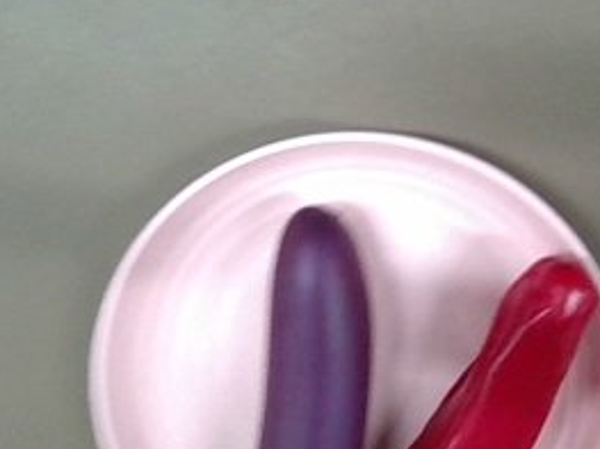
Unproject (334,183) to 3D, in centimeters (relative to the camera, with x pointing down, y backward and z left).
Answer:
(-1.5, -32.5, -1.3)

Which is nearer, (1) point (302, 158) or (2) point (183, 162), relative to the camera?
(1) point (302, 158)

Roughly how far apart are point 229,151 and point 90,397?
0.118 metres

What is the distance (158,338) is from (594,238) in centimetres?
17.0

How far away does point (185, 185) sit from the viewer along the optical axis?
344mm

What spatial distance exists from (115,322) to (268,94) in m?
0.102

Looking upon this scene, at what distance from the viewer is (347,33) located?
32.2cm

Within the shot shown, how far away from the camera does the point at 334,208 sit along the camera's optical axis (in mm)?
328

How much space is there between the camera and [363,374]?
30.8cm

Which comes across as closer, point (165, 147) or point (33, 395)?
point (165, 147)

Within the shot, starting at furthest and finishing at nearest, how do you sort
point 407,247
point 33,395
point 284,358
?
1. point 33,395
2. point 407,247
3. point 284,358

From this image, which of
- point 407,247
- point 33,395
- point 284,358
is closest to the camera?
point 284,358

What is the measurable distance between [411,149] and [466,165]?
2.0 cm

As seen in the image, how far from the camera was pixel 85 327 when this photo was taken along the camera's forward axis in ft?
1.191

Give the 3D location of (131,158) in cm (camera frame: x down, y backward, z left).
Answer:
(-2.6, -34.6, 6.4)

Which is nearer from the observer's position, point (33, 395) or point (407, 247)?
point (407, 247)

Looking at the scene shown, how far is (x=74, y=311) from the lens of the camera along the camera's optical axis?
0.362 m

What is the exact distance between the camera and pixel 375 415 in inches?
13.59

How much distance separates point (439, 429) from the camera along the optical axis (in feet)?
1.041

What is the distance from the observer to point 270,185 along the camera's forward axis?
0.327m

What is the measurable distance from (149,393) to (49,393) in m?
0.049

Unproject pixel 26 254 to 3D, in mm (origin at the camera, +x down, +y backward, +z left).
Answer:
(12, -361, 108)

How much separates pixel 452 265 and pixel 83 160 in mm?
148
